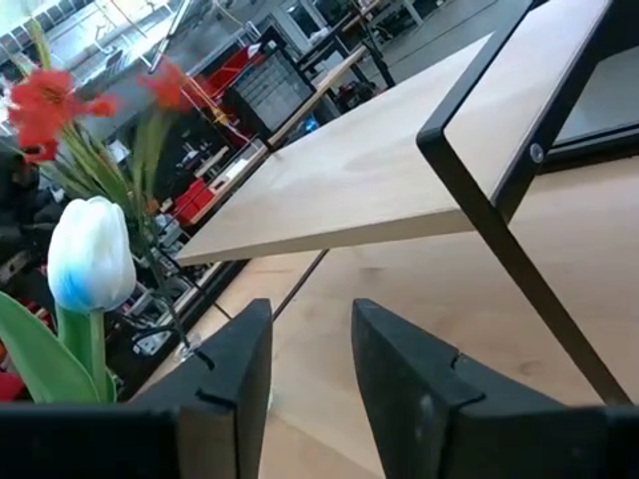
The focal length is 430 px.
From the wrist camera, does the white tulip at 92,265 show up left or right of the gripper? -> left
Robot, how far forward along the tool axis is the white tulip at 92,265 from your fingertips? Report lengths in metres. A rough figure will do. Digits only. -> 0.05
